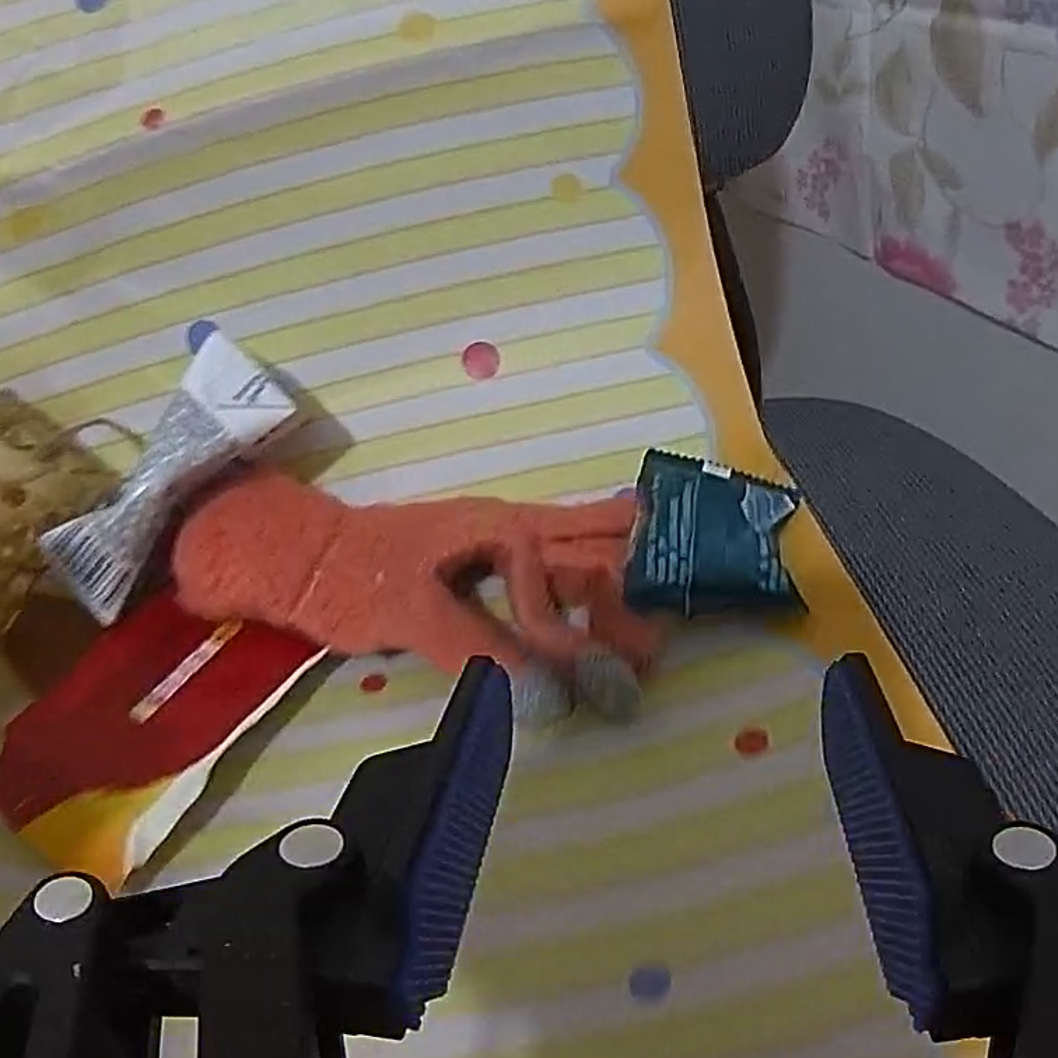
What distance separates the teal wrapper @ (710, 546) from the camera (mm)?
261mm
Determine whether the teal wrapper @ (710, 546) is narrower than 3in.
yes
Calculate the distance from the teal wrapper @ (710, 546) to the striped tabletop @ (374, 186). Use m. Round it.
0.19m
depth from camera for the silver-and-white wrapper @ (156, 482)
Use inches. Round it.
10in
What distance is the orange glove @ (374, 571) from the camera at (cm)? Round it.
27cm
